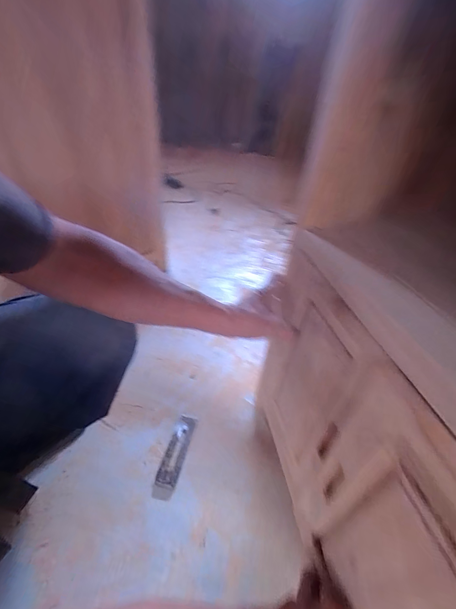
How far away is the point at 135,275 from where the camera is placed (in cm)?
35.5

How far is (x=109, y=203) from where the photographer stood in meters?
0.95

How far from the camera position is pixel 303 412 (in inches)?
16.96

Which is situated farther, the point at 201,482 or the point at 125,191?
the point at 125,191

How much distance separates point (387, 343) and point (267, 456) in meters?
0.45

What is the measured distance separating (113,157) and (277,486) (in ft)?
3.25

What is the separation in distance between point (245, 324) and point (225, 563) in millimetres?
397

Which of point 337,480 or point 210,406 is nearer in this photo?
point 337,480

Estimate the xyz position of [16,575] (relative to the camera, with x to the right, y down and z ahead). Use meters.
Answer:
(-0.321, 0.410, 0.420)

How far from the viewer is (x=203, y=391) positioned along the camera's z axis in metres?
0.71

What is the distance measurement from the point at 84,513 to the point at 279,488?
36.1 centimetres

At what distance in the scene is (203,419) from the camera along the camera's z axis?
2.144 feet

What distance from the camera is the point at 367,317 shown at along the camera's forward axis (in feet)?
0.91

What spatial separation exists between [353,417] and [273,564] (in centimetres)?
34.4

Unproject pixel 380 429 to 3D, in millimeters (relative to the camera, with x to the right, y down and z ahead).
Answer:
(136, 111, 247)

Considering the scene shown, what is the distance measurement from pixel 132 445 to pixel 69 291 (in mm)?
417

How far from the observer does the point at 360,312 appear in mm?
286

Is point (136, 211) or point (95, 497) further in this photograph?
point (136, 211)

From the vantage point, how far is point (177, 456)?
0.58 m

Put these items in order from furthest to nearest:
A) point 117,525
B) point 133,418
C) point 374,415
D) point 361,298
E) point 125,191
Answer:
point 125,191 > point 133,418 > point 117,525 > point 361,298 > point 374,415

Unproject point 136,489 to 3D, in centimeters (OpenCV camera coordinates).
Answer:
(-17.6, 35.5, 53.3)

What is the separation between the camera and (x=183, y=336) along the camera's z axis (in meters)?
0.86

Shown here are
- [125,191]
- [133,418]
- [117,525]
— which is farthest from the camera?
[125,191]
